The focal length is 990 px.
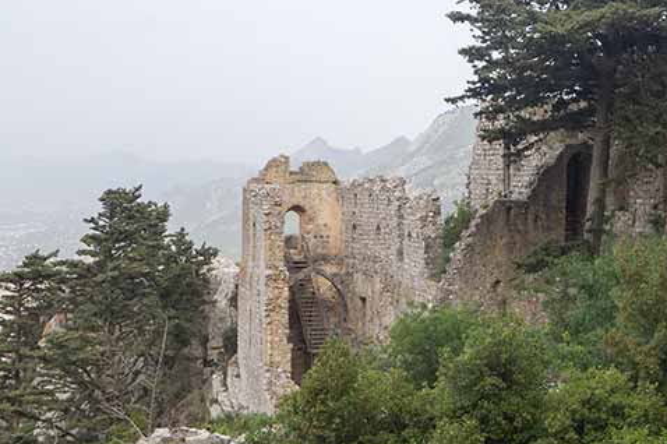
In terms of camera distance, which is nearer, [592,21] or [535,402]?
[535,402]

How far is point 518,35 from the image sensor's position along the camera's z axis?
70.2 feet

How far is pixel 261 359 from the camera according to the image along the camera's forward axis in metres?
24.5

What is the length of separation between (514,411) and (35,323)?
63.7 feet

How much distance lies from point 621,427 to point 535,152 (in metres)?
13.8

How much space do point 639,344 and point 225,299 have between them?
1924 cm

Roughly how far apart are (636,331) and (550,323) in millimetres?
4528

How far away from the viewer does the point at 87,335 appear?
26464mm

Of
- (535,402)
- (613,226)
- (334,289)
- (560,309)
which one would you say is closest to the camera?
(535,402)

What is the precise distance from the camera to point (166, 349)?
1200 inches

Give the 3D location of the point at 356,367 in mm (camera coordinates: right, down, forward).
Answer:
(309, 1919, 13002)

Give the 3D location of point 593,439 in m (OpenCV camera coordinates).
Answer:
(3.30, 2.75, 12.13)

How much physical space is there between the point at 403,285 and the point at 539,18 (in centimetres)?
766

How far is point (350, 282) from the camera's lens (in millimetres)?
29335

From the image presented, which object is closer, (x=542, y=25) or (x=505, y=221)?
(x=542, y=25)

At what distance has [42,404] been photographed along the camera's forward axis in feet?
83.8

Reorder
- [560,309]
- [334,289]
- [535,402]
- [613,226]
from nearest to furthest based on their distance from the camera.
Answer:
[535,402]
[560,309]
[613,226]
[334,289]

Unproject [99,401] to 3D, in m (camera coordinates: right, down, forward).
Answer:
(-6.03, 4.71, 26.61)

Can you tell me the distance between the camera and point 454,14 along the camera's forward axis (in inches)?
886

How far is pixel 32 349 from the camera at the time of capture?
87.1ft

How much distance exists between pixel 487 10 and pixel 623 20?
10.0 ft

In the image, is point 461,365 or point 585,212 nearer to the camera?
point 461,365

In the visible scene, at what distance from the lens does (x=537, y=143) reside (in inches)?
950
